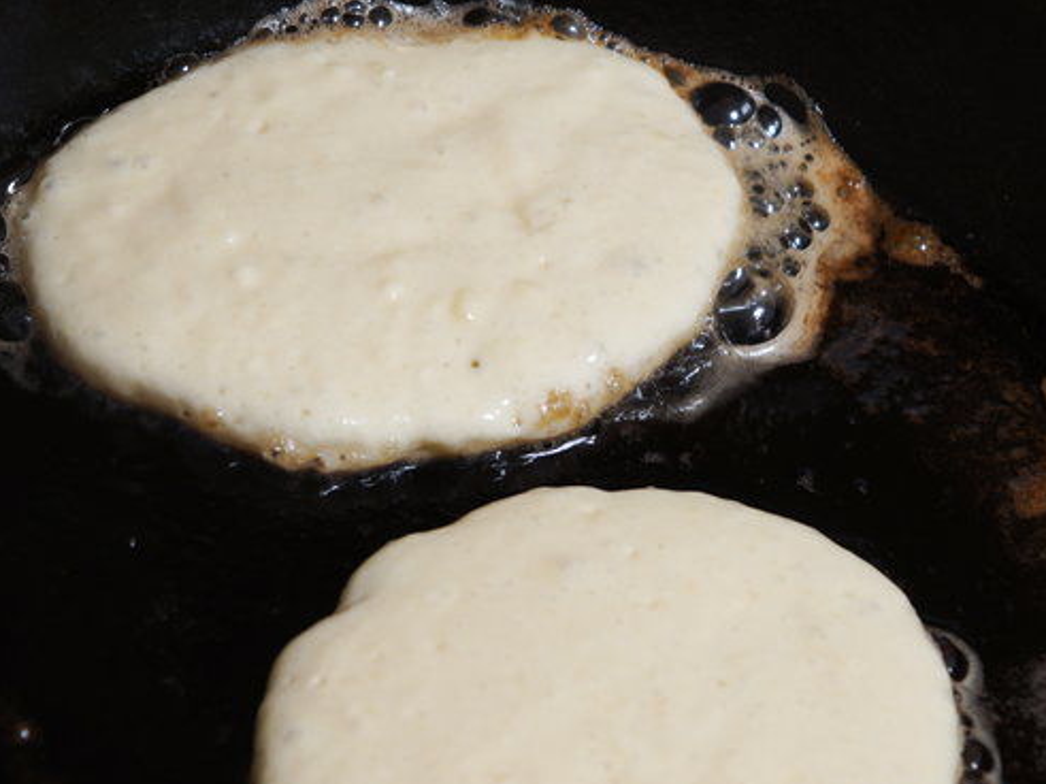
I need the length of the round pancake seen at column 386, row 241.
Answer:
125 millimetres
What distance separates the round pancake seen at column 386, row 241 from the camera?
Answer:
463 millimetres
